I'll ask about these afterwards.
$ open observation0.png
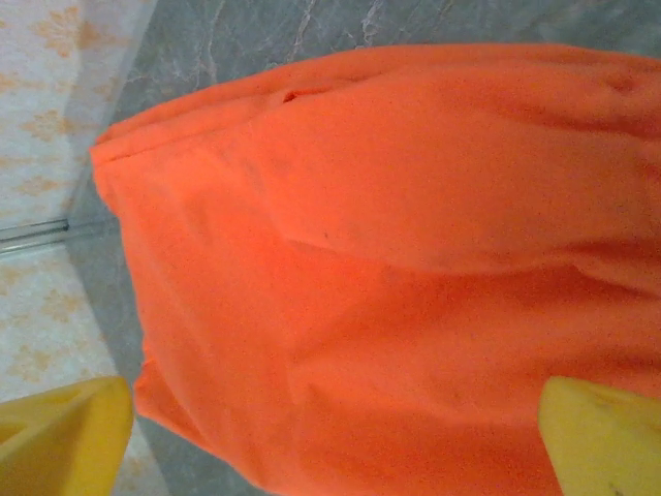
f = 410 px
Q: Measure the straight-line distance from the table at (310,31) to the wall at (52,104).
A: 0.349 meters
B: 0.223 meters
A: A
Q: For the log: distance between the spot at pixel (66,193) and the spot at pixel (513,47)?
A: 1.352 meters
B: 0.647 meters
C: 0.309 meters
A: B
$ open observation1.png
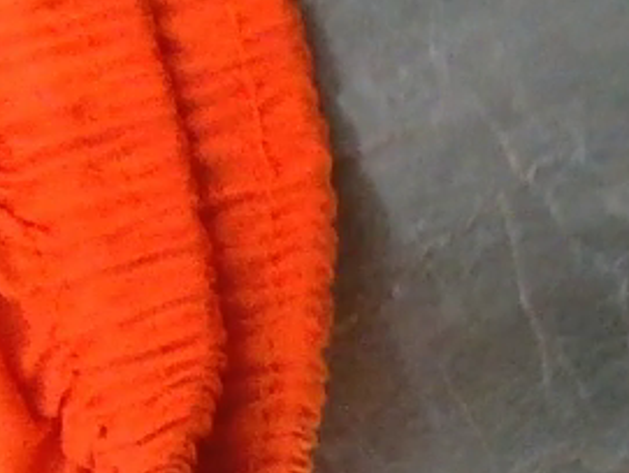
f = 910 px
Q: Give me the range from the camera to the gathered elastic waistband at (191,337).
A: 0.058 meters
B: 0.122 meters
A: B
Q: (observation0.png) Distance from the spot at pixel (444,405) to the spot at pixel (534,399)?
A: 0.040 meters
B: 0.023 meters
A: A
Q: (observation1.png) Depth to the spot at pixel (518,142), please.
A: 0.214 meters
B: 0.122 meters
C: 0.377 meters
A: B
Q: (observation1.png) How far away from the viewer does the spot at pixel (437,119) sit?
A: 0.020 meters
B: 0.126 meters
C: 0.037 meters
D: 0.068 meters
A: B
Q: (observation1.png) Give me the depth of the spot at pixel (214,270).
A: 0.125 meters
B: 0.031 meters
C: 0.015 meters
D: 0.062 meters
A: A
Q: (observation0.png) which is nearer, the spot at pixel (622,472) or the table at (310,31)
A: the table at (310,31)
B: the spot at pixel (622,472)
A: B
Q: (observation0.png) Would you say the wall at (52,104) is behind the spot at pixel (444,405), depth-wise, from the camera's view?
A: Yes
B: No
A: A
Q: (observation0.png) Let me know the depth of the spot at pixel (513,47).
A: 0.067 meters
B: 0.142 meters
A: B
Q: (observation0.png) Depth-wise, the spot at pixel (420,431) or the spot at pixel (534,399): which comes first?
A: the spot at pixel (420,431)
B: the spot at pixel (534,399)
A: B
